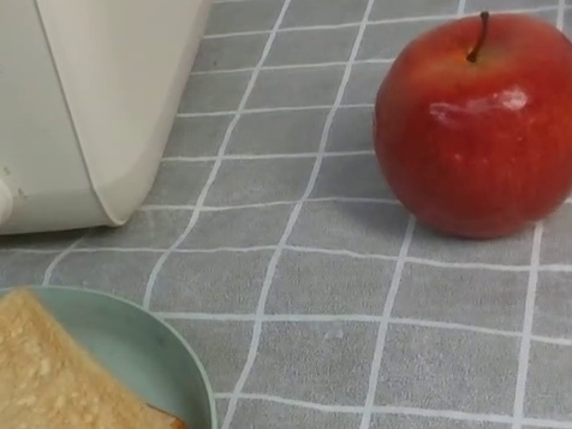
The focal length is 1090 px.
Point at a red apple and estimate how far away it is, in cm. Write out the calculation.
Position in the image: (489, 89)
Edge pixels: (479, 237), (493, 16)
Apparent span = sqrt((493 - 479)**2 + (237 - 16)**2) = 221 px
Actual span ~ 8.1 cm
Distance from the camera = focal length * actual span / apparent span = 1090 * 8.1 / 221 = 40.0 cm
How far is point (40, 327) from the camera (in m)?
0.396
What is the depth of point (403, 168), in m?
0.406
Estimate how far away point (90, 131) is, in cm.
42.8
